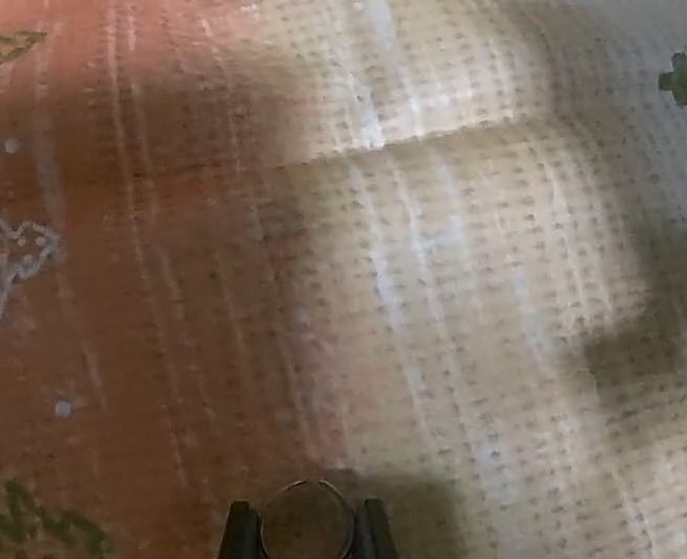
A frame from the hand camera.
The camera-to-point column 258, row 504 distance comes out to 11.9 cm.
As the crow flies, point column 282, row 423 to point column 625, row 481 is 7.7 cm.
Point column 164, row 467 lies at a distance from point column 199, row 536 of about 1.5 cm.
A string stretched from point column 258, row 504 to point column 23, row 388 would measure 5.5 cm.
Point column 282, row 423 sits 12.6 cm from the camera.
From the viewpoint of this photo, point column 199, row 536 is 11.5 cm away.
